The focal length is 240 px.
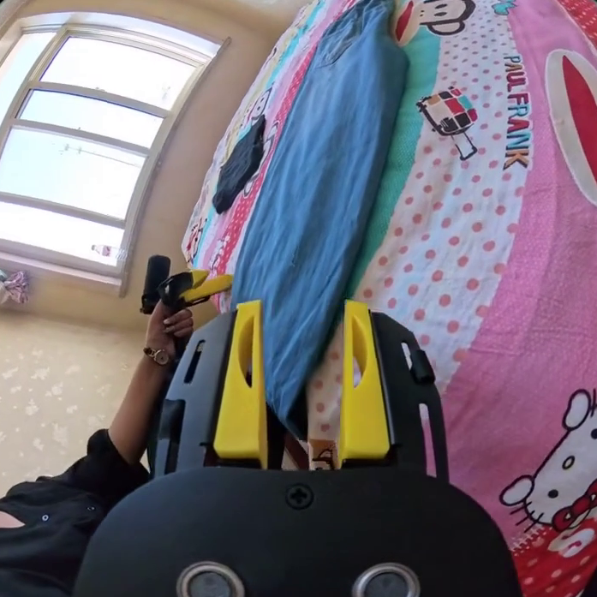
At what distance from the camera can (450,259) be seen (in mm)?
151

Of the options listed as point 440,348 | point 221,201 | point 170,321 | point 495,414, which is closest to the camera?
point 495,414

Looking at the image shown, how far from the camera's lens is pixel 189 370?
82mm

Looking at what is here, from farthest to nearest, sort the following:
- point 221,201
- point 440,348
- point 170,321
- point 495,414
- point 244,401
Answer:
point 221,201 > point 170,321 > point 440,348 > point 495,414 > point 244,401

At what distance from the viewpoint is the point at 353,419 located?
65 millimetres

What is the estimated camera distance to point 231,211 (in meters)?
0.57

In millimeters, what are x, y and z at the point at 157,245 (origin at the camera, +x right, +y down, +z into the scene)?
(-909, -351, 1376)

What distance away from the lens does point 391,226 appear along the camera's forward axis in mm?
202

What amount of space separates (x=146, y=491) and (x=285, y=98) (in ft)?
2.40

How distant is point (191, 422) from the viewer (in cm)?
6.3

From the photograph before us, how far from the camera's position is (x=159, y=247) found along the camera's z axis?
1387 mm

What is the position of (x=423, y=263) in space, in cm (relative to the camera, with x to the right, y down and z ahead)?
(9.6, -2.8, 16.9)

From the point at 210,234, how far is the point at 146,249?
0.98 metres

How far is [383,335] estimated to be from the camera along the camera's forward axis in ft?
0.31

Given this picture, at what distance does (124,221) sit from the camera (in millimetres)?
1346

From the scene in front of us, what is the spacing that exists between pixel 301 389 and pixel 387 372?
151 millimetres

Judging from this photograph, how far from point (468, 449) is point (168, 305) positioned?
437 millimetres

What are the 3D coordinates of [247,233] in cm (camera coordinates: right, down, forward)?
(-8.9, -11.5, 41.0)

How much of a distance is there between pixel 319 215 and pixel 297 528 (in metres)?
0.27

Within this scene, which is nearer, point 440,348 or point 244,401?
point 244,401

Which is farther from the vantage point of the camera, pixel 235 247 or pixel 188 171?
pixel 188 171

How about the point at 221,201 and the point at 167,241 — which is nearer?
the point at 221,201

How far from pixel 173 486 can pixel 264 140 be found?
27.06 inches
